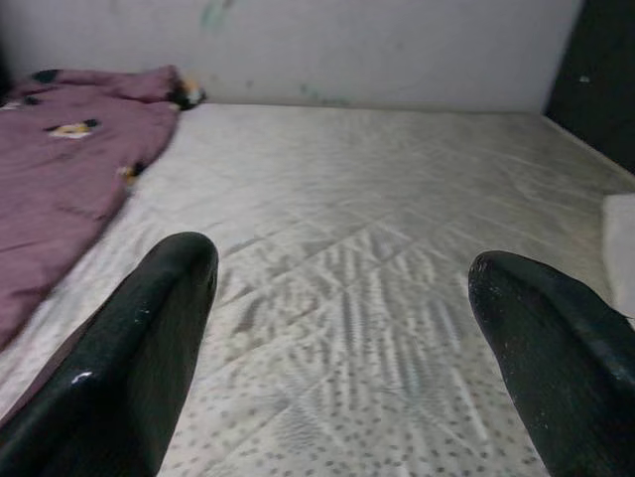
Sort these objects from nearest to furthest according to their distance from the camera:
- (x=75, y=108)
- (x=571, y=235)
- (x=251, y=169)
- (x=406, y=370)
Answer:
1. (x=406, y=370)
2. (x=571, y=235)
3. (x=251, y=169)
4. (x=75, y=108)

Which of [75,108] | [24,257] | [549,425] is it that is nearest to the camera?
[549,425]

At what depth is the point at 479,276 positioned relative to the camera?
0.098m

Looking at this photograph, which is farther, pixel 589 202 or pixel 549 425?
pixel 589 202

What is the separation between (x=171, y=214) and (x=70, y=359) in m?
0.773

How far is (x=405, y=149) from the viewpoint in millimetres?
1080

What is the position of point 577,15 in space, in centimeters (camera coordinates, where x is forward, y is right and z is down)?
(118.6, 76.9, -66.5)

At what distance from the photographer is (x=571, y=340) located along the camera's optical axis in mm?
65

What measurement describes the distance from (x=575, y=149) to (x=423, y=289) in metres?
0.810

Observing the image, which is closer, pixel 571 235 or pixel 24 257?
pixel 24 257

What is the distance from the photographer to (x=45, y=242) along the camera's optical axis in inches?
26.03

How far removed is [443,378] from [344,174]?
0.557 metres

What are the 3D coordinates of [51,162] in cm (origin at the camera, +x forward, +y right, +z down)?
(88.6, -58.8, -17.1)

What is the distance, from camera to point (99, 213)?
2.447 feet

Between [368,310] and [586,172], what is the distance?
2.556 ft

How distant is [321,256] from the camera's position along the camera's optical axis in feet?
2.279

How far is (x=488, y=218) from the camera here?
2.678ft

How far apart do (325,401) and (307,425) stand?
0.120 ft

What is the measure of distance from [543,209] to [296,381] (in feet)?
2.183

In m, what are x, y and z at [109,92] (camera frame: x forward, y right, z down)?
(1.203, -0.624, -0.440)

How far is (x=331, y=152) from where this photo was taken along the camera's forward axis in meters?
1.043

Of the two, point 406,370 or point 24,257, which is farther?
point 24,257

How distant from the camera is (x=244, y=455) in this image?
1.377 feet
